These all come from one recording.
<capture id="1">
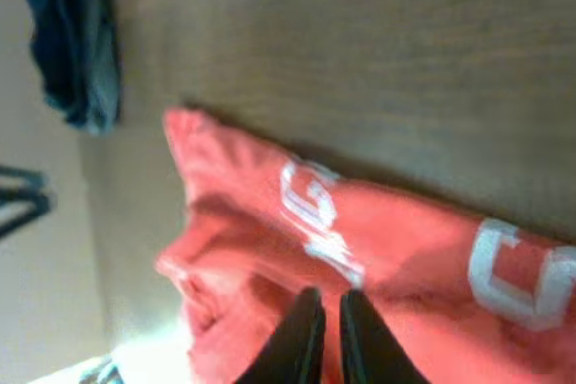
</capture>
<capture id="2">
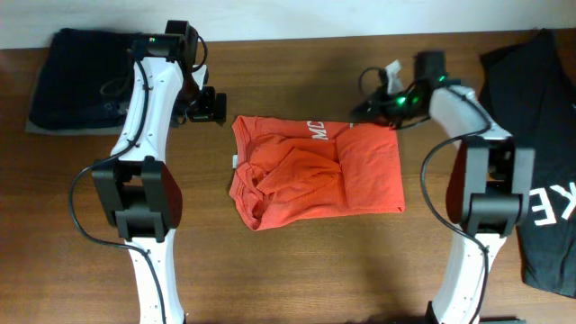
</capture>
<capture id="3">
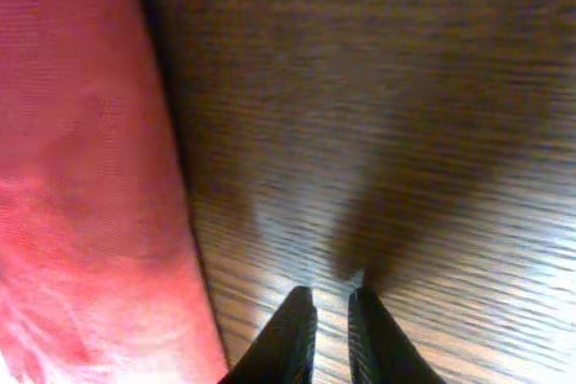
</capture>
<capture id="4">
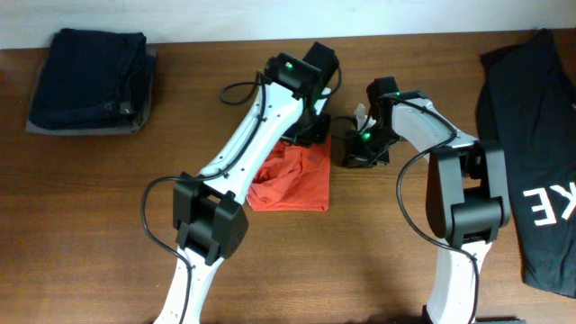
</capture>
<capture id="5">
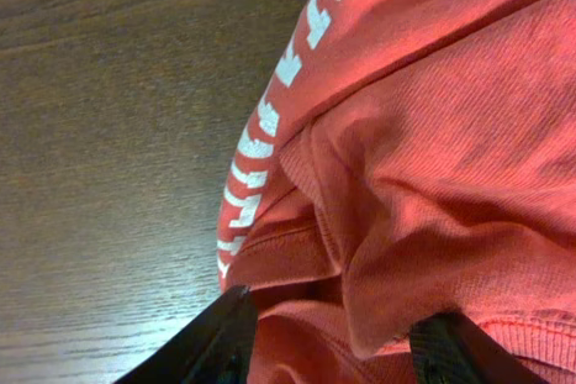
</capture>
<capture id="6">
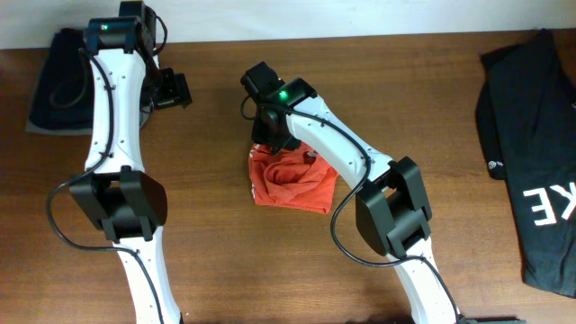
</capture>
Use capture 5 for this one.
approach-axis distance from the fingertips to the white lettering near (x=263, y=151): 4 cm
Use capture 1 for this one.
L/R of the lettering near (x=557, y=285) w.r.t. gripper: Right
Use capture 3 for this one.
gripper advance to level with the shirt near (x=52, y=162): 1 cm
